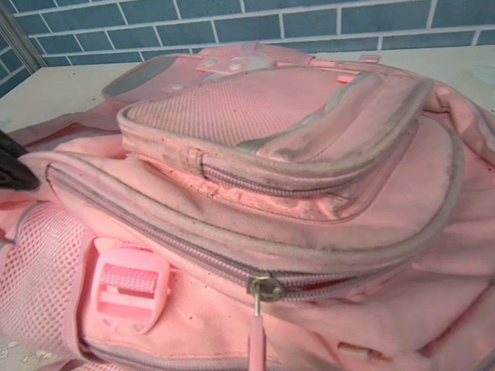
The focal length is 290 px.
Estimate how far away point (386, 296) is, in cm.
15.2
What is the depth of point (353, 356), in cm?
14.8
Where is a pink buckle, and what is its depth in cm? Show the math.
Pixel: (132, 274)
Endpoints: (91, 285), (169, 290)
Apparent span = √((169 − 91)² + (290 − 285)²) = 78 px
Real span ≈ 4.2 cm
Distance from the camera = focal length × real span / apparent span = 290 × 4.2 / 78 = 15.6 cm
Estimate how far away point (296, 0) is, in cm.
44.4
